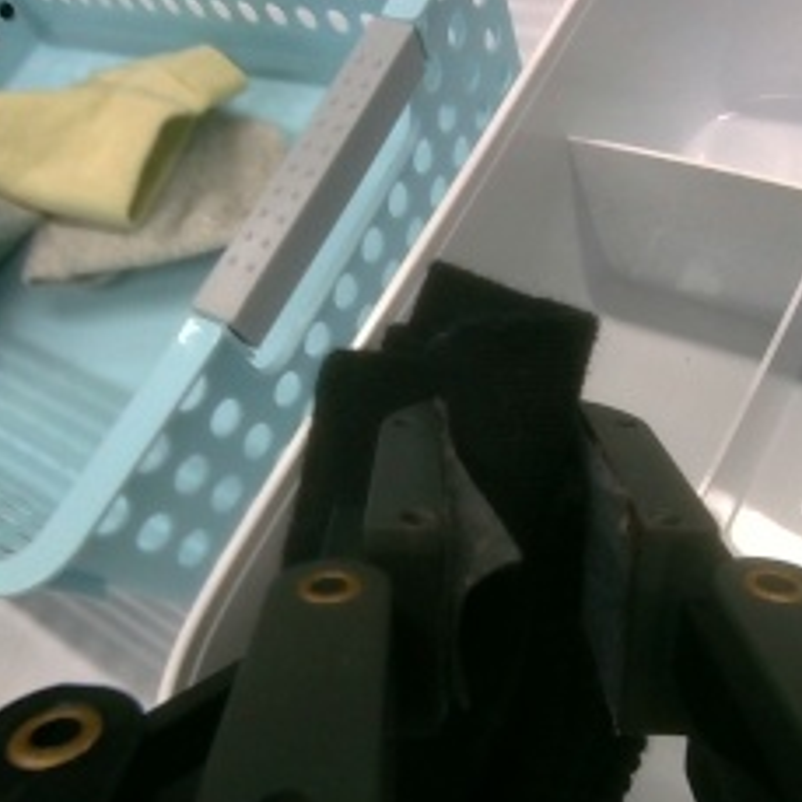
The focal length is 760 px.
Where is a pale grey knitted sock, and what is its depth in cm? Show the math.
Pixel: (232, 152)
Edge pixels: (61, 283), (280, 137)
Span in the image = √((280 - 61)² + (283 - 137)²) = 263 px
Real span ≈ 9.1 cm
Depth = focal length · real span / span in the image = 760 · 9.1 / 263 = 26.3 cm
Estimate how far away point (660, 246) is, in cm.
18.6
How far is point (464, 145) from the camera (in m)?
0.23
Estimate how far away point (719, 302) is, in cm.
19.4
